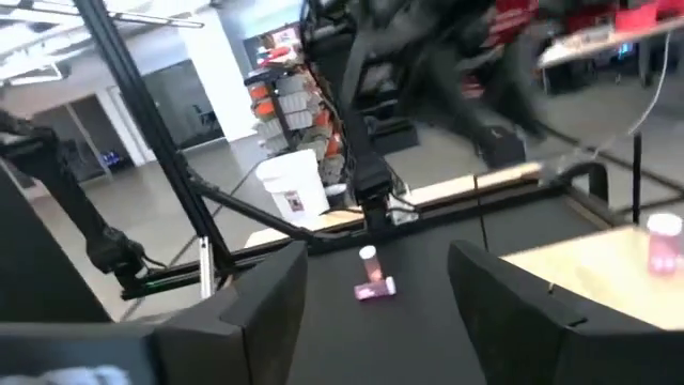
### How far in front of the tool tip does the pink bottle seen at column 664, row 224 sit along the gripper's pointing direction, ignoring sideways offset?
24.2 cm

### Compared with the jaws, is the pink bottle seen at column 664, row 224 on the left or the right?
right

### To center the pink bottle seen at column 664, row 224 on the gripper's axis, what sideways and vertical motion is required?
right by 33.9 cm, down by 10.5 cm

